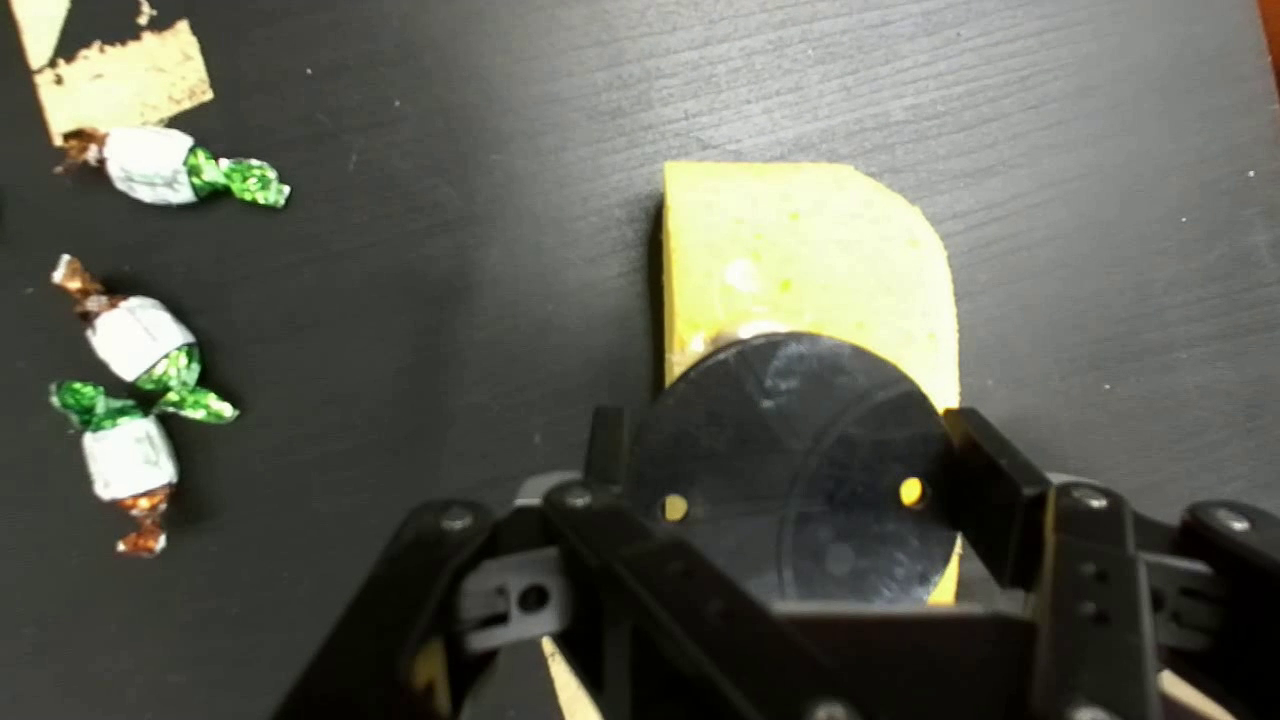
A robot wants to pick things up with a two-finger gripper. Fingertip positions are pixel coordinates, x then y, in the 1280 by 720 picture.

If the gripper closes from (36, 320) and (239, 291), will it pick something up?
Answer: Yes

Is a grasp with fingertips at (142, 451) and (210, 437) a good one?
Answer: No

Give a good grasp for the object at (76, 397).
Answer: [[56, 425], [259, 368]]

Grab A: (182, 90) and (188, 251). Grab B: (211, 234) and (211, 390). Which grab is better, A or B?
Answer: A

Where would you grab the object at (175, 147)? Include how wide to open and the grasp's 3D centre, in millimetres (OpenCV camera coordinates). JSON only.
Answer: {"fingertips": [[171, 97], [172, 244]], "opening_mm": 43, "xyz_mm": [-140, -56, 218]}

